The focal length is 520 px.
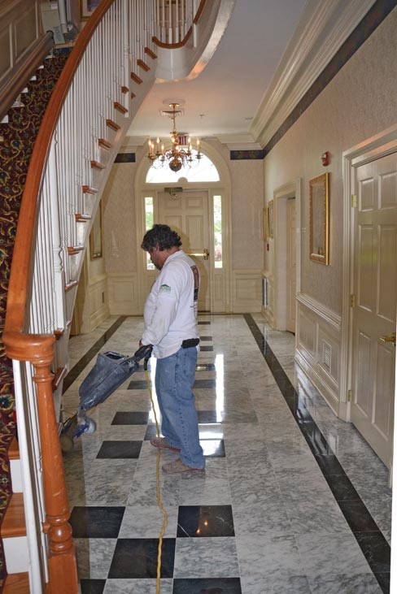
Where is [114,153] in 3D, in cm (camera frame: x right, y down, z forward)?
(-70, -120, 436)

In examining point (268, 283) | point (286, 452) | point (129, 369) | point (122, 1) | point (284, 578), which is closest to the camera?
point (284, 578)

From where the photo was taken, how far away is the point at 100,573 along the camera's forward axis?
8.27 feet

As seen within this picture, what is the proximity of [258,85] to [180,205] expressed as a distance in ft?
12.7

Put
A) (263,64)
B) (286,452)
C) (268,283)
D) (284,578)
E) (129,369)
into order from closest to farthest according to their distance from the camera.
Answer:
1. (284,578)
2. (129,369)
3. (286,452)
4. (263,64)
5. (268,283)

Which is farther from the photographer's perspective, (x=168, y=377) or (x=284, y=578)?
(x=168, y=377)

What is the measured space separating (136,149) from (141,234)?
1619 millimetres

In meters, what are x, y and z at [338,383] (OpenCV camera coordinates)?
(1.22, 0.75, 4.56)

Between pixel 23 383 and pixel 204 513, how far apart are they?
1.87 metres

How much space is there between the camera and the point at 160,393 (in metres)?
3.54

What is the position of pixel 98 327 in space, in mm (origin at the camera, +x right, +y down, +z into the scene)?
(-1748, 538, 9078)

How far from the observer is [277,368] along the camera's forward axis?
6160 millimetres

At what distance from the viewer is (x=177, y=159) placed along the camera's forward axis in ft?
25.5

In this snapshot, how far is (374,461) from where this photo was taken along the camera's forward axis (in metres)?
3.64

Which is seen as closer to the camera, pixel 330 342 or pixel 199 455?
pixel 199 455

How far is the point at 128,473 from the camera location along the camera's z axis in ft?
11.7

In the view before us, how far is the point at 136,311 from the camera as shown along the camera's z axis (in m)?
10.4

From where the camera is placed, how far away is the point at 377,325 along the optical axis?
3727 mm

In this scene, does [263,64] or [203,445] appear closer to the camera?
[203,445]

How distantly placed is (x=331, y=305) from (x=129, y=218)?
20.0 ft

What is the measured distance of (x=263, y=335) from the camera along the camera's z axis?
814 cm

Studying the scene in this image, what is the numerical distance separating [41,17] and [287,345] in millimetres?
5035

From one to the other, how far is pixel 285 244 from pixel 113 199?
3682mm
